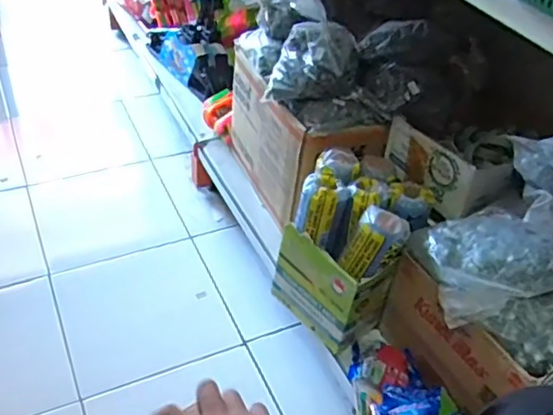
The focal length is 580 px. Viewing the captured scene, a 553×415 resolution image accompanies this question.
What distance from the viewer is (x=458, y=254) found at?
0.794 meters

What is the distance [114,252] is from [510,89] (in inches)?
32.62

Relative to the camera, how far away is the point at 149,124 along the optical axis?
1.517 m

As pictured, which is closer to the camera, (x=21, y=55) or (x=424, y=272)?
(x=424, y=272)

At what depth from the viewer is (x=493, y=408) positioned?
44.0cm

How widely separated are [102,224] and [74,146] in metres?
0.317

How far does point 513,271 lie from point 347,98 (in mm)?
385

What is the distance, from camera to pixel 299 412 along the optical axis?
0.968 metres

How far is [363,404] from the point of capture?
84.1 cm

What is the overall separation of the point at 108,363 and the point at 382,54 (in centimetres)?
70.7

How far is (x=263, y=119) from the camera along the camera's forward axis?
1041 millimetres

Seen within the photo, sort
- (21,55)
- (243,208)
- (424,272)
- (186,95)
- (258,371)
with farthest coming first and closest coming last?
1. (21,55)
2. (186,95)
3. (243,208)
4. (258,371)
5. (424,272)

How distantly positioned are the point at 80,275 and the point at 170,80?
0.559 meters

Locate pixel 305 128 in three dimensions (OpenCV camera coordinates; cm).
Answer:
(4.7, -12.7, 93.1)

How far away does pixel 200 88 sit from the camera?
1.409 m

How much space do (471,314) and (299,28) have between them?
1.686ft

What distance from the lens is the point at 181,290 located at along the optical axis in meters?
1.148

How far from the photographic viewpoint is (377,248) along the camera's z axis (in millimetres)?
798

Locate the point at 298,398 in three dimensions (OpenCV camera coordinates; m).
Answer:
(0.038, 0.324, 0.984)

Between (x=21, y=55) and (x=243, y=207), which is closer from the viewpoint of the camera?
(x=243, y=207)

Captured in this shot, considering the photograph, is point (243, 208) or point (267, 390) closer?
point (267, 390)

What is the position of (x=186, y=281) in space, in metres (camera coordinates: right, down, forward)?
(-0.182, 0.149, 1.165)

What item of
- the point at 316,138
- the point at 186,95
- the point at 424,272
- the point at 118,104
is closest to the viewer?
the point at 424,272
